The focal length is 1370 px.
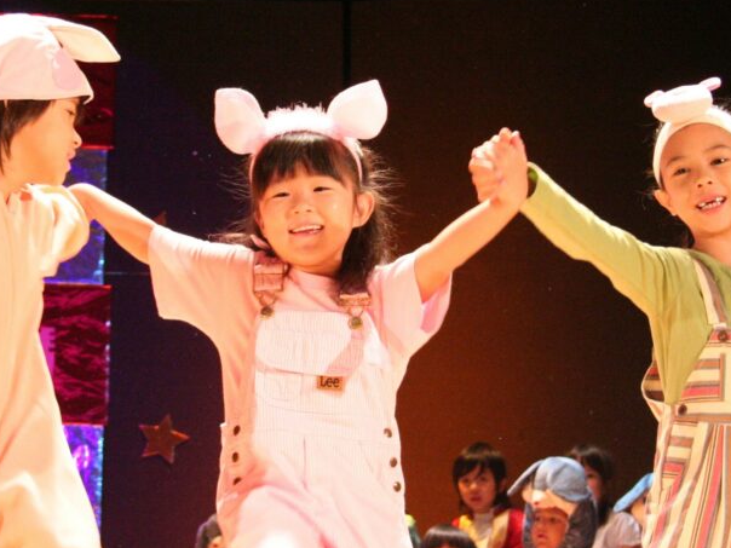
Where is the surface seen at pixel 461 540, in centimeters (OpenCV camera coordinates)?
(34, 94, 483)

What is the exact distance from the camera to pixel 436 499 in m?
5.76

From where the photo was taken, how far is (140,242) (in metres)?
2.94

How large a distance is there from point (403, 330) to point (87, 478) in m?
3.25

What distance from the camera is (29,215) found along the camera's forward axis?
2.67m

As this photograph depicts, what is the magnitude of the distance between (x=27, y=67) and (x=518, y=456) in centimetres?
356

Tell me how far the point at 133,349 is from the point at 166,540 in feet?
2.70

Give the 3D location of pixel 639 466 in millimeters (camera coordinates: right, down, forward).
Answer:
(1129, 793, 5665)

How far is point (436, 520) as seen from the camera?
18.9 ft

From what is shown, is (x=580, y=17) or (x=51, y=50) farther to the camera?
(x=580, y=17)

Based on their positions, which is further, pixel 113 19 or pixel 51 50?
pixel 113 19

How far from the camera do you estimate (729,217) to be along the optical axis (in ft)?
10.7

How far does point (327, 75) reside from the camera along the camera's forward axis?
232 inches

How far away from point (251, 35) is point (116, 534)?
2217 millimetres

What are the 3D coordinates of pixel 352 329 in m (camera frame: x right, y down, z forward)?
(-0.03, 0.11, 2.78)

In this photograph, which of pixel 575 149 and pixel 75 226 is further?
pixel 575 149

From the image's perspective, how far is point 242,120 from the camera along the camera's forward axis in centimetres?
293

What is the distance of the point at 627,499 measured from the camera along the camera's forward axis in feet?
16.8

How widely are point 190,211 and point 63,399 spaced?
97cm

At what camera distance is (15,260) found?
8.38 feet

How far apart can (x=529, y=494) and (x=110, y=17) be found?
2741 millimetres
